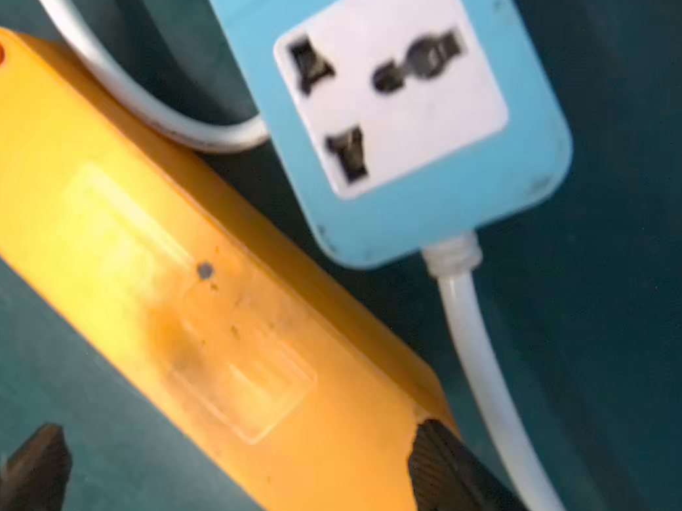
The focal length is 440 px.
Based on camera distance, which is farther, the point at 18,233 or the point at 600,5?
the point at 600,5

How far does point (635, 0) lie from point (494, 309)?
78 mm

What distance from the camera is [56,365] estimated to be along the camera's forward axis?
149 mm

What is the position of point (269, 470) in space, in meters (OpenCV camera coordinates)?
(-0.019, 0.050, 0.115)

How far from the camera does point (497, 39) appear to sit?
8.1cm

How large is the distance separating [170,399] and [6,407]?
10.0cm

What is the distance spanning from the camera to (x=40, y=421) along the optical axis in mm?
155

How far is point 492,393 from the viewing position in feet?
0.389

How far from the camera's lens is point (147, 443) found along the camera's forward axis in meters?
0.157

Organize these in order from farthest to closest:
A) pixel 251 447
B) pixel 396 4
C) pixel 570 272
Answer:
pixel 570 272 → pixel 251 447 → pixel 396 4

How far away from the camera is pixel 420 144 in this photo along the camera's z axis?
0.086 metres

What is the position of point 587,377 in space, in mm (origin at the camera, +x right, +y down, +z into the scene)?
(64, 30, 147)

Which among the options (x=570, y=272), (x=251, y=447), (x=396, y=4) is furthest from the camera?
(x=570, y=272)

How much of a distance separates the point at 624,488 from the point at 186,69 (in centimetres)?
16.9

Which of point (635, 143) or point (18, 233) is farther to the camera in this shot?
point (635, 143)

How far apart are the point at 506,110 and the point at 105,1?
0.113 m

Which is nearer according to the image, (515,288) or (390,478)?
(390,478)

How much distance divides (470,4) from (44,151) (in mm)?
96

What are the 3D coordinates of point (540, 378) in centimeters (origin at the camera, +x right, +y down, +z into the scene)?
(5.3, 3.1, 14.7)

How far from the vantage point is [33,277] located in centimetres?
10.1

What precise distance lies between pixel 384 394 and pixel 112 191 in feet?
0.254

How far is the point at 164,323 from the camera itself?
10.5cm

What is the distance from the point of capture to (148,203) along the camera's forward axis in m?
0.097
